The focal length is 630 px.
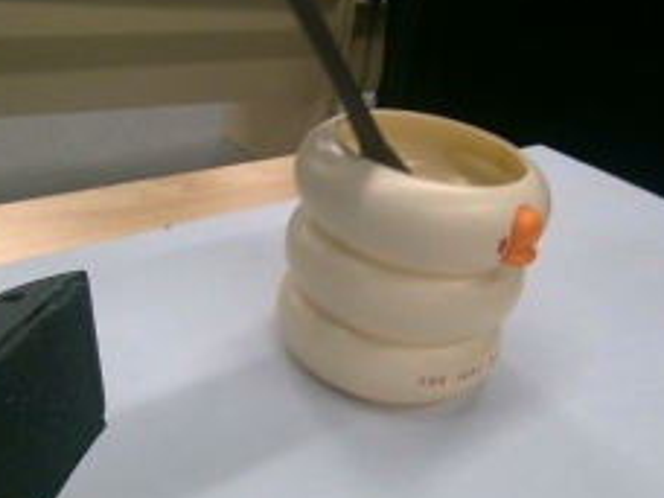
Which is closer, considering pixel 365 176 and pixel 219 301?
pixel 365 176

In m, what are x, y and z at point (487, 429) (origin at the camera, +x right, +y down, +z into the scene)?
(0.065, 0.076, 0.260)

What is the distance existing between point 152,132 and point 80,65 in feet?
2.740

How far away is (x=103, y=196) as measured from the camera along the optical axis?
0.432 meters

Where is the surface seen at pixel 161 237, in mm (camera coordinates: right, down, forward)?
(-95, -6, 356)

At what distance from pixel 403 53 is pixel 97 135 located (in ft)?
3.897

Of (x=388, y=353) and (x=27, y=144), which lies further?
(x=27, y=144)

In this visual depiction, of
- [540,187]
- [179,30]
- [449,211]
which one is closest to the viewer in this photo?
[449,211]

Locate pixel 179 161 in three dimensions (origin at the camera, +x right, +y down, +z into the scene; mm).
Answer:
(-497, -282, 2087)

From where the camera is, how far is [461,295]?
233mm

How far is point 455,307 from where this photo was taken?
0.769 ft

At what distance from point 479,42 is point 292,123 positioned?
72.6 cm

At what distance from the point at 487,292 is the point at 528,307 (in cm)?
12.5

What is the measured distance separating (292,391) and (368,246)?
76mm

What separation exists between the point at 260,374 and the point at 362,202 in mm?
93

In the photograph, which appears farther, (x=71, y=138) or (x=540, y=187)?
(x=71, y=138)

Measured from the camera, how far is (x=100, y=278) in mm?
314

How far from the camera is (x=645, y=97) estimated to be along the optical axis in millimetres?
1177

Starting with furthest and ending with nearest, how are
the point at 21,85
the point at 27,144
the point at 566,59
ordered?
the point at 27,144 → the point at 21,85 → the point at 566,59

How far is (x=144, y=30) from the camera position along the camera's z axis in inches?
58.57

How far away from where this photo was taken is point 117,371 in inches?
10.19

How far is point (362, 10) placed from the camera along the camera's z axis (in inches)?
70.66

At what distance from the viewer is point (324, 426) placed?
0.248 m
